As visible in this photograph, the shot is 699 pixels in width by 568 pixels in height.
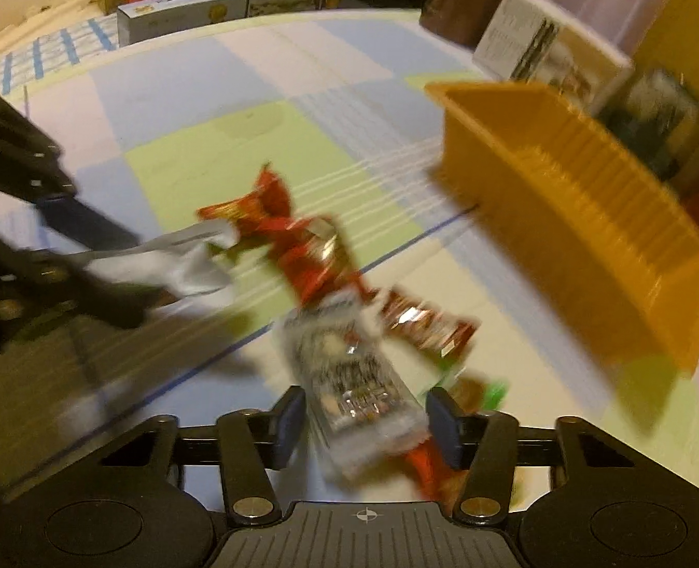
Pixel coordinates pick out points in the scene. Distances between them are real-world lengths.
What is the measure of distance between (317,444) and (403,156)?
0.218m

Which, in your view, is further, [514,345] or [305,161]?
[305,161]

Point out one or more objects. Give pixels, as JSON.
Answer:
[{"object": "clear nut packet", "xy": [352, 374]}]

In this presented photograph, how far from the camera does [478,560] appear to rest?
4.2 centimetres

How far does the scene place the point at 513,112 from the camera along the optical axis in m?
0.318

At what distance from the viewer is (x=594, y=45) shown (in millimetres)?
330

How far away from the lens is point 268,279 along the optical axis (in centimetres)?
19.5

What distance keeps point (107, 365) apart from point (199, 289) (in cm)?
7.1

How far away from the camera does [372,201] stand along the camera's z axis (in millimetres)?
247

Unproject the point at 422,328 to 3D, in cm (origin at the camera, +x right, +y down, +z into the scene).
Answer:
(3.4, 2.1, 18.0)

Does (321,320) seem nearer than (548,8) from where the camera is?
Yes

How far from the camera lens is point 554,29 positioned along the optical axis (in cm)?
35.7

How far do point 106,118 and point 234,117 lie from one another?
0.343 feet

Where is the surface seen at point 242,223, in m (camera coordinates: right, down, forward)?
(-0.056, -0.032, 0.196)

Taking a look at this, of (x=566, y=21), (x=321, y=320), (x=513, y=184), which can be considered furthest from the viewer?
(x=566, y=21)

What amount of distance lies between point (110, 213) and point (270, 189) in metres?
0.098

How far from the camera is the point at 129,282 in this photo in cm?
12.4

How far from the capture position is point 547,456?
0.251 ft
